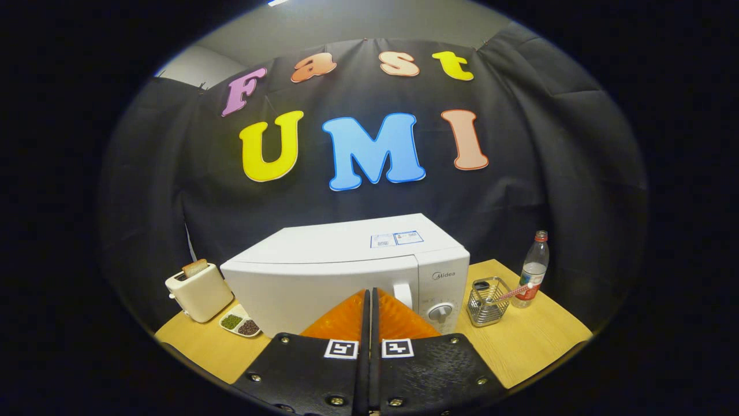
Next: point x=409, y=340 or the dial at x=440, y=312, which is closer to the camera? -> point x=409, y=340
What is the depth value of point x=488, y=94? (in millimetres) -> 558 millimetres
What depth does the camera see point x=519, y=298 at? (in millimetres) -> 287 millimetres
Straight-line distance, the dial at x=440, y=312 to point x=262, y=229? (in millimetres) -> 706 millimetres
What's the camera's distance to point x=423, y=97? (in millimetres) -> 600 millimetres
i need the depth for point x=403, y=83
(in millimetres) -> 593 millimetres
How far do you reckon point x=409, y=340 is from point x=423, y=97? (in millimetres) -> 826 millimetres
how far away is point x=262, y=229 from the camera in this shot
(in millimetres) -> 665 millimetres
